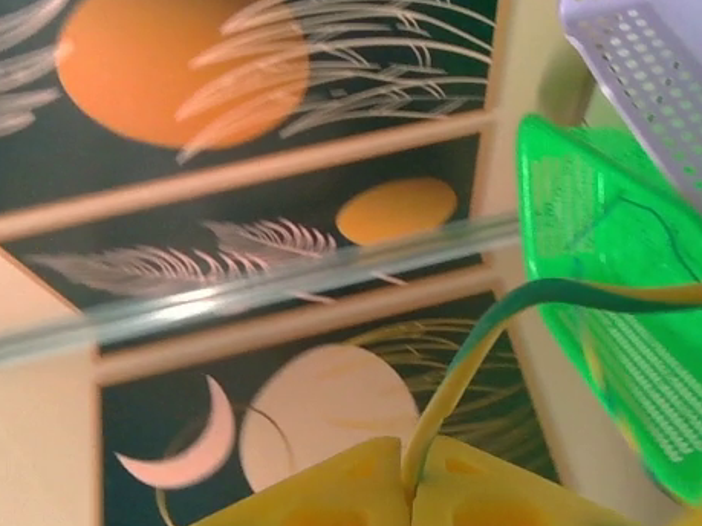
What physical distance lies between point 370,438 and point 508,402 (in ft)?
0.66

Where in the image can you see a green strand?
(626, 294)

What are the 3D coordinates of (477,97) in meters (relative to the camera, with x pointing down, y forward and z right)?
(-0.195, 0.698, 0.150)

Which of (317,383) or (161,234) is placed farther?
(317,383)

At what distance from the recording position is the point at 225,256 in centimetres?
88.8

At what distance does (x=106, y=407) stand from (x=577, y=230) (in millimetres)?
705

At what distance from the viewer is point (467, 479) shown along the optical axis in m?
0.07

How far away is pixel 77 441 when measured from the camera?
89.1 centimetres

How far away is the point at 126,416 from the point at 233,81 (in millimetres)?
540

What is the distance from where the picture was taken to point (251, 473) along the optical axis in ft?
2.78

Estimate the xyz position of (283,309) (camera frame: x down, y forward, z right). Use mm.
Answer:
(72, 949, -102)

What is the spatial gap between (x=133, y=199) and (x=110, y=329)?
0.30 metres

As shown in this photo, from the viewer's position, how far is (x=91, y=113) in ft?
1.99

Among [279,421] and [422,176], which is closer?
[422,176]

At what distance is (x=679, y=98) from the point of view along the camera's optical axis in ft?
1.46

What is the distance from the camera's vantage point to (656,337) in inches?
24.46

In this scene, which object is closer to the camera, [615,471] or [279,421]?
[615,471]

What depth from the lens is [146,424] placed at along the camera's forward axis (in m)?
0.89
